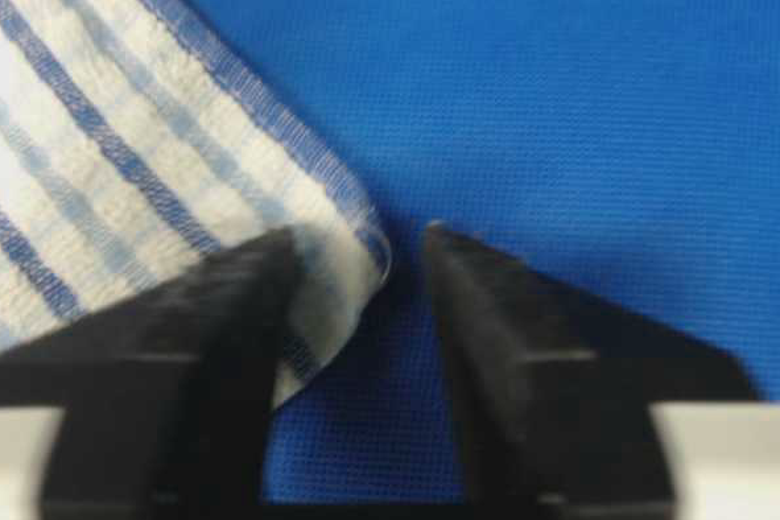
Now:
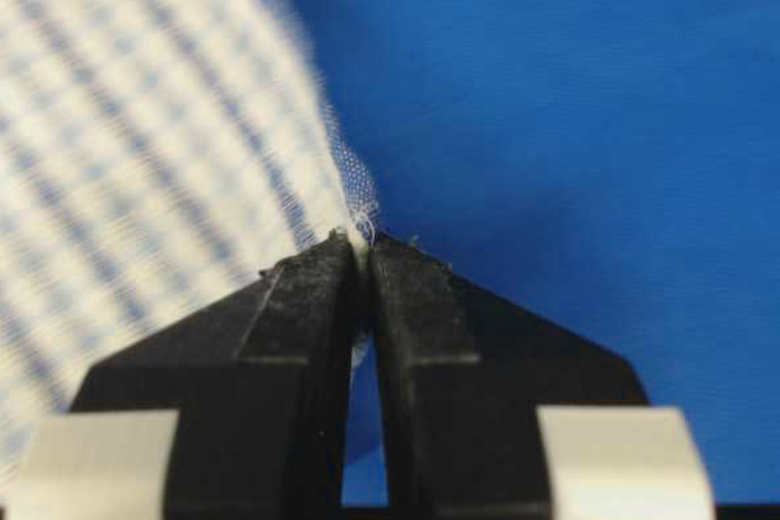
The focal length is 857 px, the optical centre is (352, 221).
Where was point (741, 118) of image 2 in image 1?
[712, 0]
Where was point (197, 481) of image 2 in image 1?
on the gripper
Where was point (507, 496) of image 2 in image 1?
on the gripper
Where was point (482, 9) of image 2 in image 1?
out of view
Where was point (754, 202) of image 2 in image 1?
[730, 108]
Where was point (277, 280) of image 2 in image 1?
on the gripper
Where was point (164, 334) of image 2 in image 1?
on the gripper
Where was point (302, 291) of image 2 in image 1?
on the gripper
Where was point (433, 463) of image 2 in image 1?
on the gripper
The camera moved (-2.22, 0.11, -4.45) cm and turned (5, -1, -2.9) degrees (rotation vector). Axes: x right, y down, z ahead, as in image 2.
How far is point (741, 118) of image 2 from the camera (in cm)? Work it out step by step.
Match in image 1: (712, 0)
Lens distortion: small
Corrected for the turn = (712, 0) rotated by (-5, 1, 2.9) degrees = (732, 95)
Disparity in y = 95 − 118 = -23 px
Pixels from centre = 95 − 221 = -126 px
Depth = (focal length × move down − pixels from centre × move ahead) ÷ disparity = (857 × 0.11 − (-126) × (-4.45)) ÷ (-23) = (94.27 − 560.7) ÷ (-23) = -466.43 ÷ (-23) = 20.3 cm
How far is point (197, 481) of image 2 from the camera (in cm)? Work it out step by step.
Match in image 1: it moves with the camera, so can't triangulate
Depth by eye ≈ 7.6 cm
